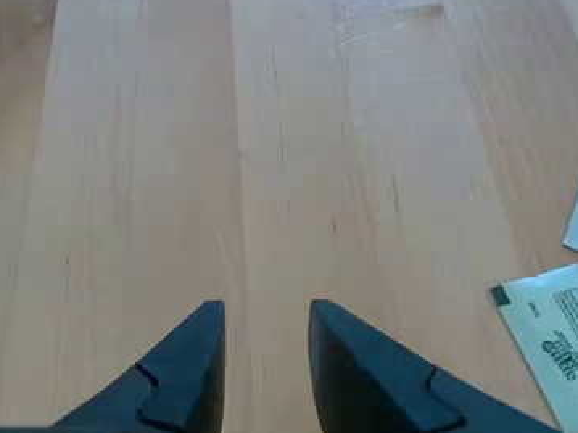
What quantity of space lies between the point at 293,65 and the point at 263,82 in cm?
1.6

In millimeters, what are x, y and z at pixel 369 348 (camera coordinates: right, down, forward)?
(12, 20, 82)

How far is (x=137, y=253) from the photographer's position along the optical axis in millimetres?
197

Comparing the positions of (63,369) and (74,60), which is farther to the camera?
(74,60)

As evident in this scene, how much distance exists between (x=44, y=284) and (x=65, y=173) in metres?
0.052

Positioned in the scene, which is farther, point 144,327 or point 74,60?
point 74,60

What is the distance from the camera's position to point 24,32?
25.7cm

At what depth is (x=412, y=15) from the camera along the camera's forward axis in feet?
0.810

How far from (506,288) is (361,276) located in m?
0.047

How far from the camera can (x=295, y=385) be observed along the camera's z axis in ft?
0.568

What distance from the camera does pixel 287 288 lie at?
0.189 m

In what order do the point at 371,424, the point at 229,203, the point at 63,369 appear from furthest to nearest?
the point at 229,203 > the point at 63,369 > the point at 371,424

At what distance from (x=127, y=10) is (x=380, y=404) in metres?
0.250

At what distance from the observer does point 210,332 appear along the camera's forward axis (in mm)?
87

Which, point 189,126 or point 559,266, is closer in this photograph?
point 559,266

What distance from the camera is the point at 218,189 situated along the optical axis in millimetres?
209

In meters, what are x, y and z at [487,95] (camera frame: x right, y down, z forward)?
(0.077, -0.048, 0.225)

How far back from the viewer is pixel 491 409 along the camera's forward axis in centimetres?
6.5

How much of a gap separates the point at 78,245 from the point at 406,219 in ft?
0.418

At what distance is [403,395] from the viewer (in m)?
0.068

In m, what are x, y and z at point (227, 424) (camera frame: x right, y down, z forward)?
(-0.020, 0.068, 0.168)

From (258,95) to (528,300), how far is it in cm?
13.0

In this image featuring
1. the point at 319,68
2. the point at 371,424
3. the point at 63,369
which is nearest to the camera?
the point at 371,424
